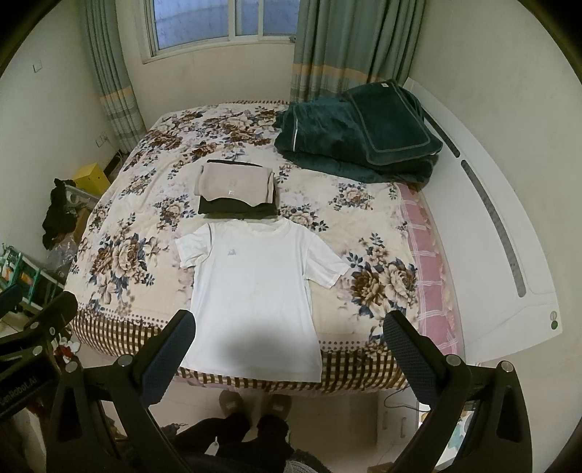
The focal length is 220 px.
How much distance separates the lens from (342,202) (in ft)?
3.365

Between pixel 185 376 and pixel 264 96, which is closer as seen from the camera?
pixel 185 376

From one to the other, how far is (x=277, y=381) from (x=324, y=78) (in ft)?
6.561

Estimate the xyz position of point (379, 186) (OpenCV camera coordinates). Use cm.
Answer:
(47.2, -33.1, 109.4)

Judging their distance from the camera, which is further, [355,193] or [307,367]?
[355,193]

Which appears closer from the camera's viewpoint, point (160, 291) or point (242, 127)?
point (160, 291)

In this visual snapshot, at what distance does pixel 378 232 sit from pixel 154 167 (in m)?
1.285

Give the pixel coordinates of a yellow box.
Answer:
[91, 178]

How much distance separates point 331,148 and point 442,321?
98.5 centimetres

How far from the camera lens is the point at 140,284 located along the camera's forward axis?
0.760m

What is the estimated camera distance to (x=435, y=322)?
77.8 centimetres

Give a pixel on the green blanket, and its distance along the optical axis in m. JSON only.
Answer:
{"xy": [357, 135], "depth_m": 1.002}

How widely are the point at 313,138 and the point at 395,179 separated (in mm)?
511

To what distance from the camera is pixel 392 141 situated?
3.123ft

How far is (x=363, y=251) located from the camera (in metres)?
0.910

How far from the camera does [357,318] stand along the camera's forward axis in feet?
2.536

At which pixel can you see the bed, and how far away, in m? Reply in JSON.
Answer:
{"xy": [120, 255], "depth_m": 0.812}

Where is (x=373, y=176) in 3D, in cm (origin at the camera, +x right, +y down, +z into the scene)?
(43.2, -38.1, 108.5)

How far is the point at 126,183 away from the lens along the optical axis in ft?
3.400

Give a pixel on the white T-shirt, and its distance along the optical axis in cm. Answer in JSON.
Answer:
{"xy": [255, 291], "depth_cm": 79.6}

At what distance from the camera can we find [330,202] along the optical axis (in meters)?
1.019
